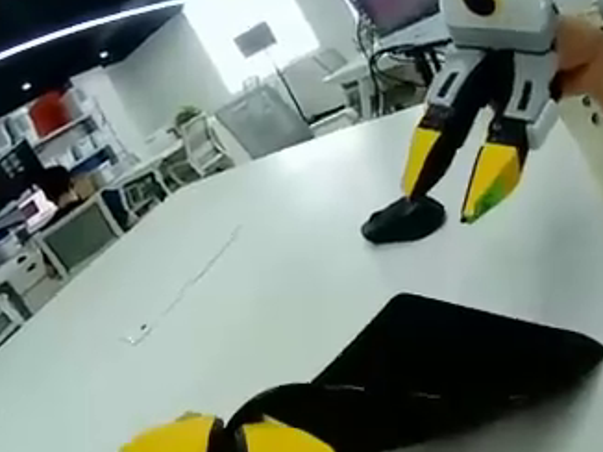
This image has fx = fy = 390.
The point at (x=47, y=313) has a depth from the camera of 32.1 inches.
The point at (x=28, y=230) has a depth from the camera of 99.9 inches.
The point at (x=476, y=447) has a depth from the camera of 7.6 inches.
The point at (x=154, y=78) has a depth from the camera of 221.6 inches.
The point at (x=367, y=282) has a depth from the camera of 15.6 inches.
